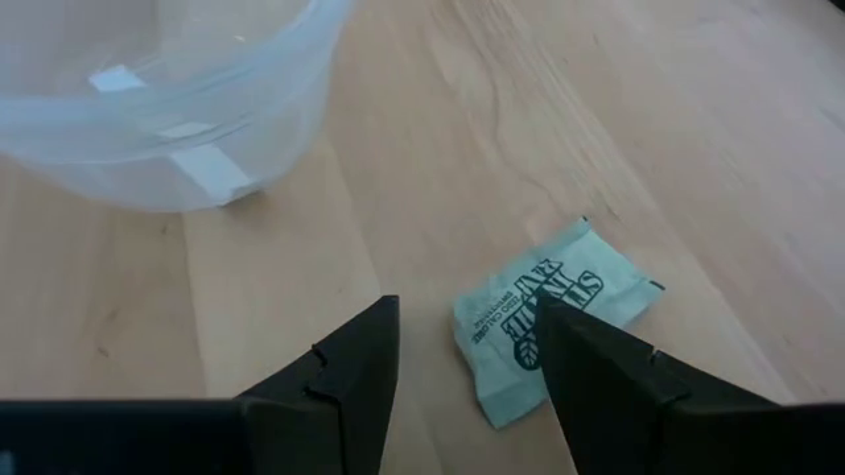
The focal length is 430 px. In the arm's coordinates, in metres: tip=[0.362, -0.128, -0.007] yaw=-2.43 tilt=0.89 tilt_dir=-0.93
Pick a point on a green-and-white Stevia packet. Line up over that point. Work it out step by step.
Green-and-white Stevia packet: at (573, 268)
Where the gripper would land: (465, 312)
Error right in the image ~ 0.030 m
Error up in the image ~ 0.014 m
Image right, in the arm's axes = (cos(yaw), sin(yaw)) = (cos(-2.43), sin(-2.43)) = (-0.757, -0.653)
Image up, in the arm's axes = (-sin(yaw), cos(yaw)) = (0.653, -0.757)
Move = error right * image right + error up * image up = 0.030 * (-0.757, -0.653) + 0.014 * (0.653, -0.757) = (-0.014, -0.030) m
Target = tip + move = (0.362, -0.128) + (-0.014, -0.030) = (0.348, -0.158) m
Length of the move = sqrt((-0.014)**2 + (-0.030)**2) = 0.033 m
Lined up already (within 0.02 m)? 0.033 >= 0.02, so no
